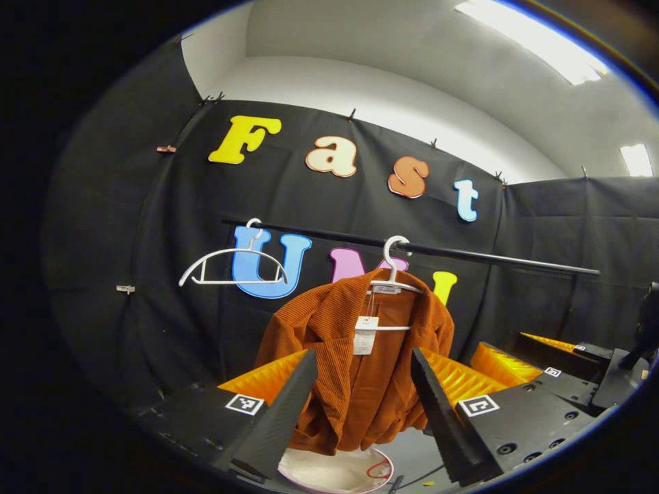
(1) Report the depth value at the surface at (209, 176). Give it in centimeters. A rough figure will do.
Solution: It's 85 centimeters away.
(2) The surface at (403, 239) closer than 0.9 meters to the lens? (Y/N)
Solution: Y
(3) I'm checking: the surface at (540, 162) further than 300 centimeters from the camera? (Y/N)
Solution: N
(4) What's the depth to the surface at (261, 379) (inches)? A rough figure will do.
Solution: Around 4 inches.
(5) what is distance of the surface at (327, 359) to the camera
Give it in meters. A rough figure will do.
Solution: That's 0.31 meters.
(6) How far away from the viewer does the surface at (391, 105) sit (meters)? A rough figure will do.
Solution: Around 1.40 meters.
